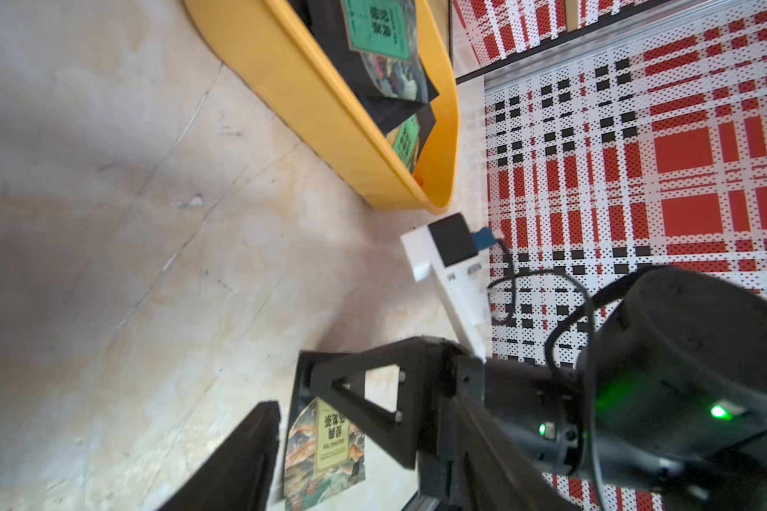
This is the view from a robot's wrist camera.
Gripper pointing at the green label near (376,24) with under 2 in of offset from its axis?
no
How much more must the gripper move forward for its fingers to be level with the green label near (376,24), in inches? Number only.
6.2
Could you estimate how far the yellow storage box near (254,31) is from the fingertips of the gripper, in inches? Number only.
6.5
